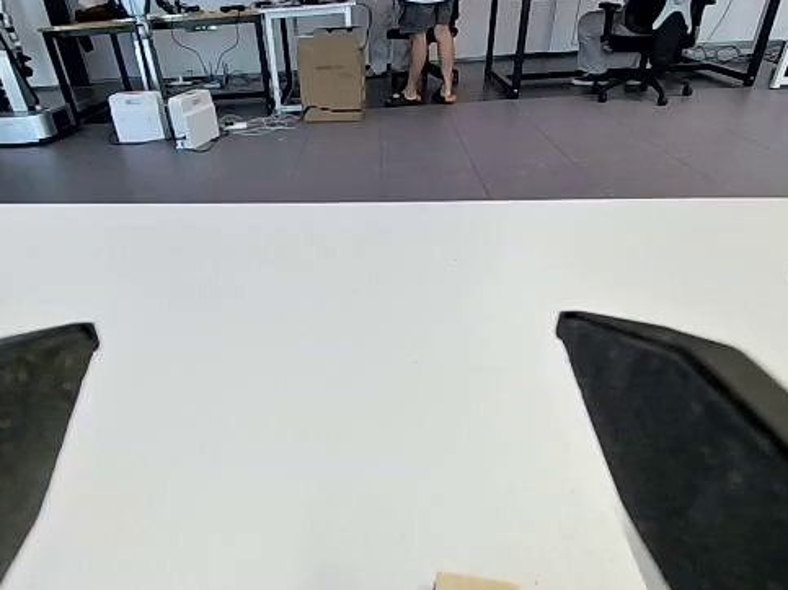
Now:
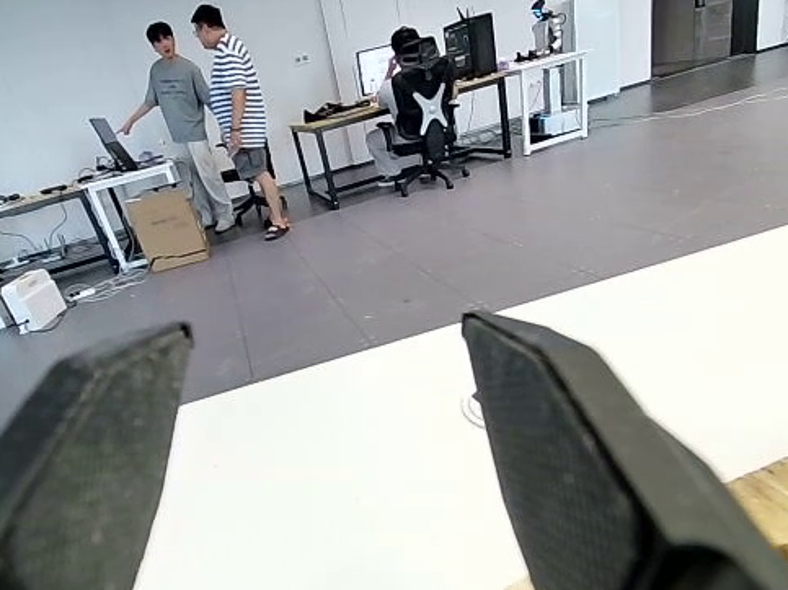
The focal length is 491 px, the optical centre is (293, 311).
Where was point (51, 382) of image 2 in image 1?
on the gripper
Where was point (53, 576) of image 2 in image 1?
on the gripper
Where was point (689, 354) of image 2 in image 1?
out of view
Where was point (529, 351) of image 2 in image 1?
on the gripper
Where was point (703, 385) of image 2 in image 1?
out of view
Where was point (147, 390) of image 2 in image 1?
on the gripper
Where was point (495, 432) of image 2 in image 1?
on the gripper
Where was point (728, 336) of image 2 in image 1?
out of view
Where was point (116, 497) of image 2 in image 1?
on the gripper
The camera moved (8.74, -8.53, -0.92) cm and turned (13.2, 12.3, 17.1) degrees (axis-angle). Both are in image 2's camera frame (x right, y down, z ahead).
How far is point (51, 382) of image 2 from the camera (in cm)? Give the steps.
In image 1: it moves with the camera, so can't triangulate
Depth by eye ≈ 6.7 cm
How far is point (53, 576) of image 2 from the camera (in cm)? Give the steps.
In image 1: it moves with the camera, so can't triangulate
Depth by eye ≈ 5.8 cm
